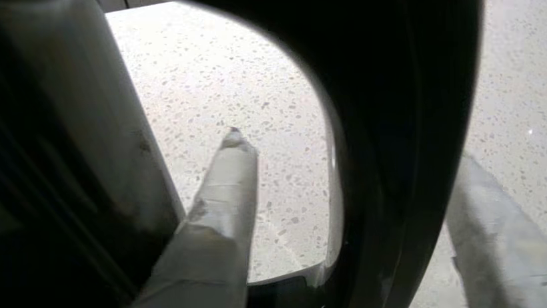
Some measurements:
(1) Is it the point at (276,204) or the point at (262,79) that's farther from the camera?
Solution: Between the point at (276,204) and the point at (262,79), the greater distance from the camera belongs to the point at (262,79).
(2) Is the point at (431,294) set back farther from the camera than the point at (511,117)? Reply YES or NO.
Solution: NO
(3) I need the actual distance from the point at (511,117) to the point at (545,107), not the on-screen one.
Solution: Measured point to point, the point at (511,117) and the point at (545,107) are 3.0 cm apart.
